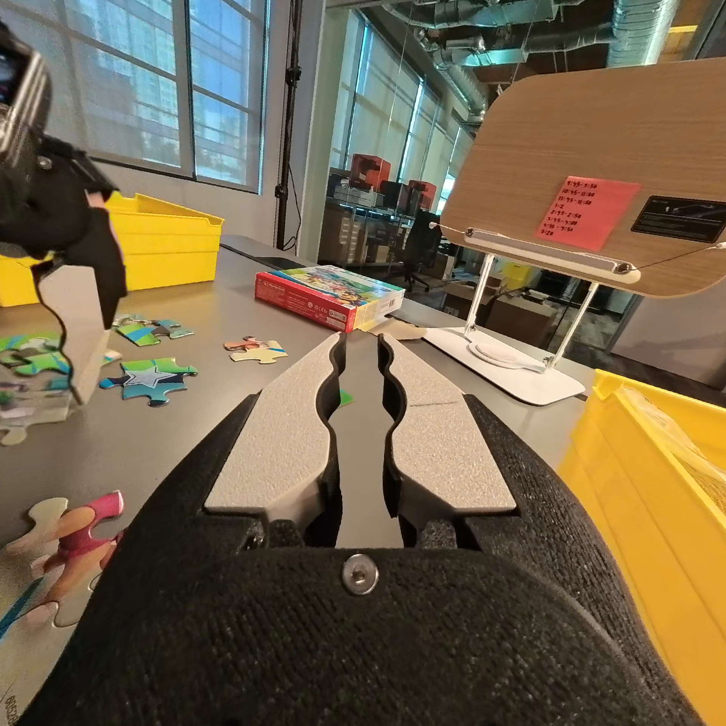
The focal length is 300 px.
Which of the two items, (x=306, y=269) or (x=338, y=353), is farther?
(x=306, y=269)

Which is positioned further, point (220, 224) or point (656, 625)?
point (220, 224)

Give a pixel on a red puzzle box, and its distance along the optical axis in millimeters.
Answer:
(326, 294), 459 millimeters

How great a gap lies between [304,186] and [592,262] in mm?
3544

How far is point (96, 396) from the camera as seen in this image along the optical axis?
0.233 meters

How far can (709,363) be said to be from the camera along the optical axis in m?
2.917

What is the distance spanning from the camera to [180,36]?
2395 millimetres

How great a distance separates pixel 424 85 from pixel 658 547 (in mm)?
6463

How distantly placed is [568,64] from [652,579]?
5.586m

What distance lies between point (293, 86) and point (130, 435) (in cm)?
108.3

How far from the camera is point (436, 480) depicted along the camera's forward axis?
0.228 ft

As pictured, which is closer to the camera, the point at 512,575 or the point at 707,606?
the point at 512,575

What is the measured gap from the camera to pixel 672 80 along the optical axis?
33.0cm

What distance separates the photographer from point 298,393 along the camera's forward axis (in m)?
0.096

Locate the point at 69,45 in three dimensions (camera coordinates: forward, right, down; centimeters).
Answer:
(198.1, -190.7, -206.7)

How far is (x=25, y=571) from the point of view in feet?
0.430

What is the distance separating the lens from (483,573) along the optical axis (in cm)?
5.0

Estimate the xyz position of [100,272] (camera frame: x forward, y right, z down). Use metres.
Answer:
(0.180, -0.155, -0.054)
